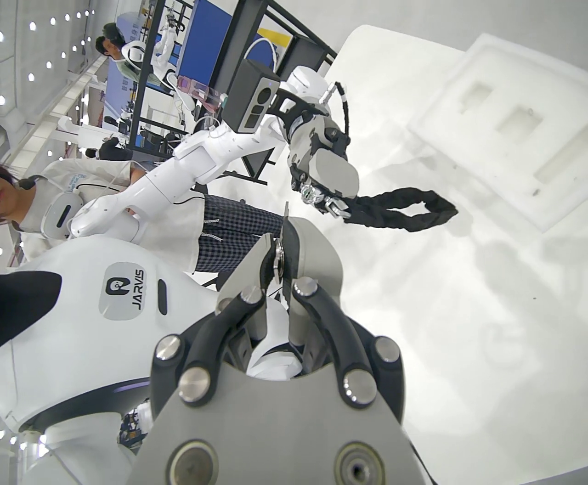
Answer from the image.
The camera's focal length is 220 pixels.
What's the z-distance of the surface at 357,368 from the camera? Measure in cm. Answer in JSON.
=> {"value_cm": 6.1}
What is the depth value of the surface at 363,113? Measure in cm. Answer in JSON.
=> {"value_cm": 58.5}
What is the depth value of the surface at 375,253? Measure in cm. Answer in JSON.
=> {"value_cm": 52.6}
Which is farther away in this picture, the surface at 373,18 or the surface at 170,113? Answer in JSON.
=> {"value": "surface at 170,113"}
